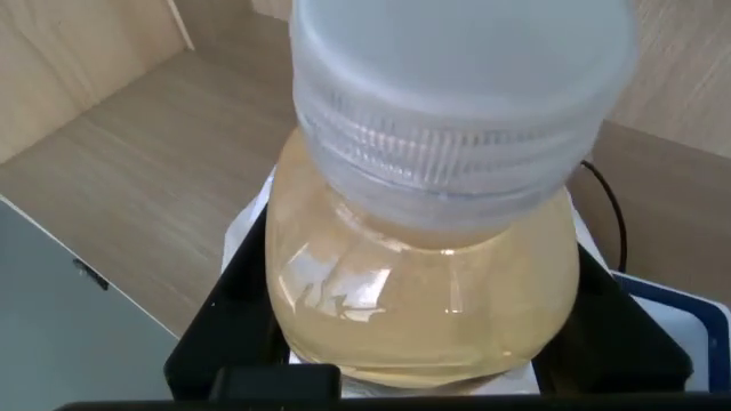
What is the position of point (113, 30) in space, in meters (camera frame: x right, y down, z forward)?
(-0.335, -0.232, 0.491)

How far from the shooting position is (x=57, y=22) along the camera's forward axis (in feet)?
1.433

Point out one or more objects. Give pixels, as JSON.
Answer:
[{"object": "bottle", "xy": [423, 284]}]

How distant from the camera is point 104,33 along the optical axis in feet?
1.586

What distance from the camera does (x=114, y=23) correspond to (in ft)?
1.599

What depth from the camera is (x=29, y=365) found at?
845 mm

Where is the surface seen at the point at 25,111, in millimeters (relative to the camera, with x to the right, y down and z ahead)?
(-411, -113, 446)

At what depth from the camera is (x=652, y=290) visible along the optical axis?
0.282 m

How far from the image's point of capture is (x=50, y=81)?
457 mm

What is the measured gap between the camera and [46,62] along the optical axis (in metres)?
0.444

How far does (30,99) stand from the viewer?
0.446 metres
